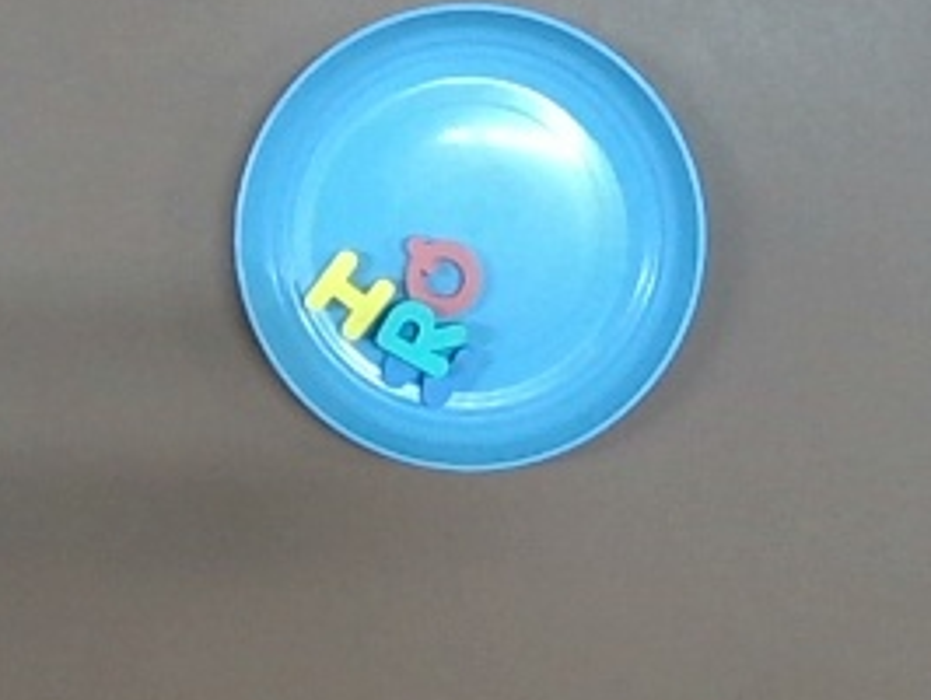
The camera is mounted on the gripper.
The physical width of the blue plate at (467,243) comes out to 0.197 m.
